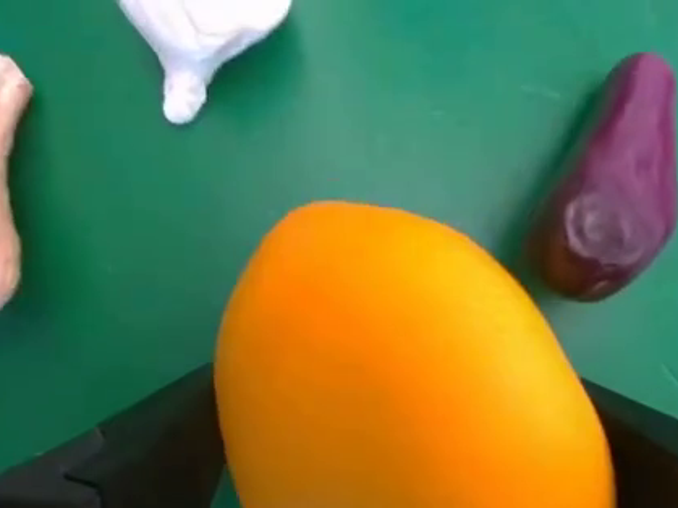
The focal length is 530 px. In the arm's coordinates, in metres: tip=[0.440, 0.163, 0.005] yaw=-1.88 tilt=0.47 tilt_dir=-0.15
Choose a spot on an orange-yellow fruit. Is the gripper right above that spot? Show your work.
Orange-yellow fruit: pixel (416, 450)
Spot straight below the gripper: (393, 382)
Offset right in the picture: about 0.002 m
Offset up in the picture: about -0.006 m
Picture right, in the arm's axes = (cos(yaw), sin(yaw)) = (cos(-1.88), sin(-1.88)) = (-0.304, -0.953)
Picture up, in the arm's axes = (-sin(yaw), cos(yaw)) = (0.953, -0.304)
Move = offset right * picture right + offset up * picture up = 0.002 * (-0.304, -0.953) + (-0.006) * (0.953, -0.304) = (-0.006, 0.000) m
New position = tip + move = (0.440, 0.163) + (-0.006, 0.000) = (0.434, 0.163) m
Length of the move = sqrt((-0.006)^2 + 0.000^2) = 0.006 m
Lined up (within 0.02 m)? 0.006 < 0.02, so yes
